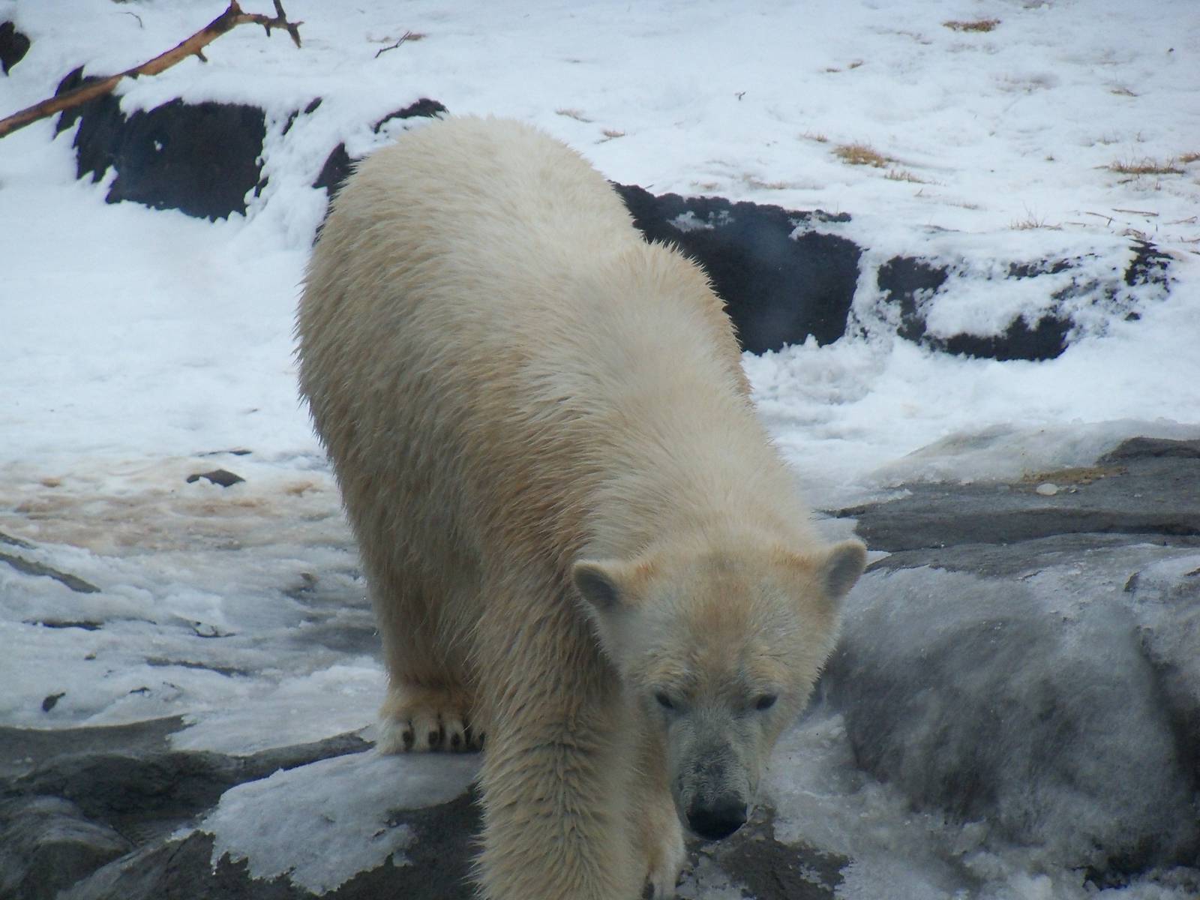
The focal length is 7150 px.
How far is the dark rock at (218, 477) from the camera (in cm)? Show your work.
Opposite edges: (189, 475), (243, 481)
True span ≈ 10.1 cm
Span in the image = √((243 - 189)² + (481 - 475)²) = 54 px
Depth = focal length · true span / span in the image = 7150 · 10.1 / 54 = 1337.3 cm
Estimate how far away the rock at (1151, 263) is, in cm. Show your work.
Opposite edges: (1125, 268), (1169, 268)
True span ≈ 8.7 cm
Span in the image = 1169 - 1125 = 44 px
Depth = focal length · true span / span in the image = 7150 · 8.7 / 44 = 1413.7 cm
